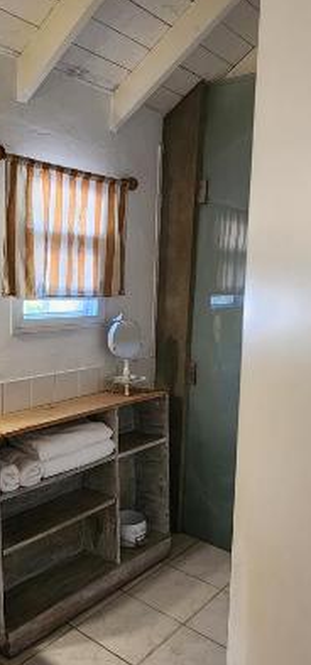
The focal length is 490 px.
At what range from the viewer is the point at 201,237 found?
8.50 ft

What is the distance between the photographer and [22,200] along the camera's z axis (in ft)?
6.50

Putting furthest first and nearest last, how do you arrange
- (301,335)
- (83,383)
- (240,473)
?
(83,383) → (240,473) → (301,335)

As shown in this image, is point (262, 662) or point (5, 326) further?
point (5, 326)

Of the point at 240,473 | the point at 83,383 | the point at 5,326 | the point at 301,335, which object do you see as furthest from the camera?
the point at 83,383

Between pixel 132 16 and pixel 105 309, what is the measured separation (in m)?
1.25

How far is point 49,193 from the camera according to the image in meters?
2.09

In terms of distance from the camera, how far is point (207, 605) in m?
2.19

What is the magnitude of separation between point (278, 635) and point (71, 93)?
2176 millimetres

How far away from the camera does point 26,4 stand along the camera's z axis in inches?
68.9

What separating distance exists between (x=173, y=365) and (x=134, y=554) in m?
0.99

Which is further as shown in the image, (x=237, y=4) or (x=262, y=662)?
(x=237, y=4)

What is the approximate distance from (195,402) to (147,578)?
2.96ft

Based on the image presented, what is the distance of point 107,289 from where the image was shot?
2.38 m

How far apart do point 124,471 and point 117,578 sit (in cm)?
57

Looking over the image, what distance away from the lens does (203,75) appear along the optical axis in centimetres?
244

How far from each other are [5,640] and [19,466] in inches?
25.0

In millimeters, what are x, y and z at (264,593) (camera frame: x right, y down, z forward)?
(138, 333, 626)

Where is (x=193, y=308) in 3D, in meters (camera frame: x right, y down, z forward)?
(0.20, -0.13, 2.64)

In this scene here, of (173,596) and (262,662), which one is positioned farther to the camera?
(173,596)

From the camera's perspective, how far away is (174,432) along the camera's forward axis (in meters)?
2.75

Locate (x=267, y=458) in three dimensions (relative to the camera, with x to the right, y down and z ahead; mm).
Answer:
(143, 162, 632)

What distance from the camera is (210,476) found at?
2637mm
